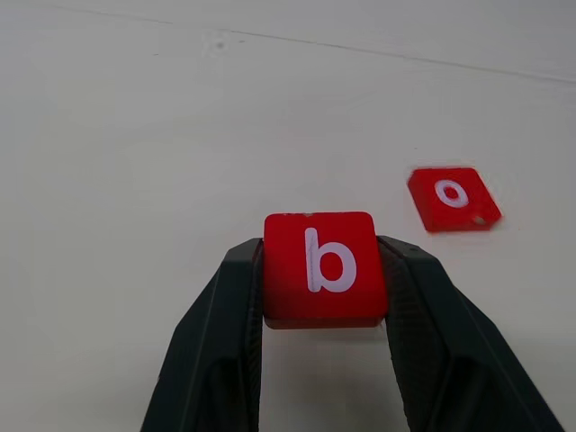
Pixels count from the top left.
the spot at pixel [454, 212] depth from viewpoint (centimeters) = 14.8
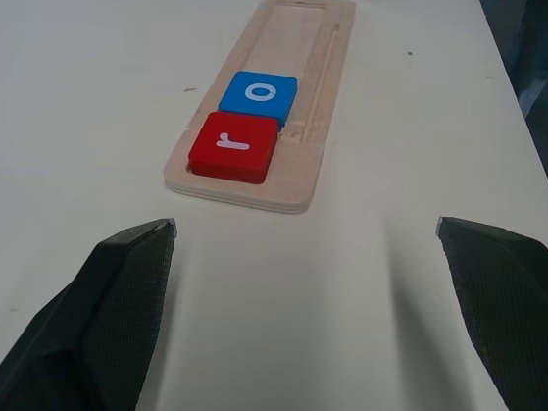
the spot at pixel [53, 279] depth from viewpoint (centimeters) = 12.8
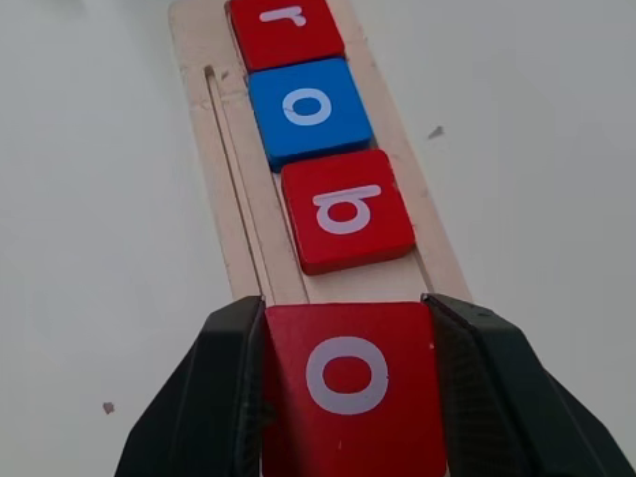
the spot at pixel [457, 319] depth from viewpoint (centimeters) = 8.8
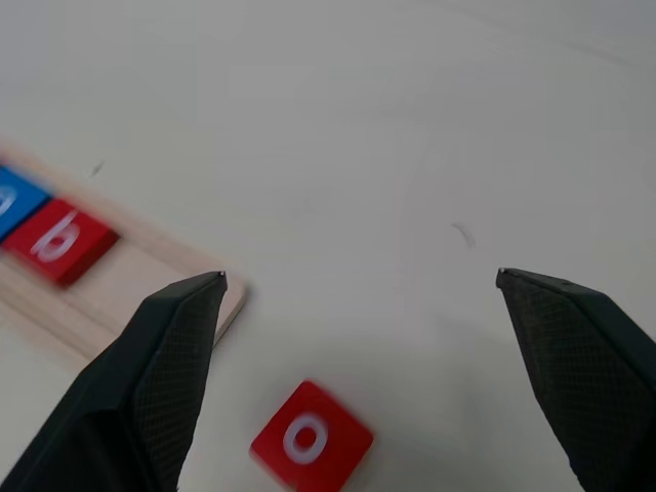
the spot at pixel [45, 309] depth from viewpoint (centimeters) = 15.4
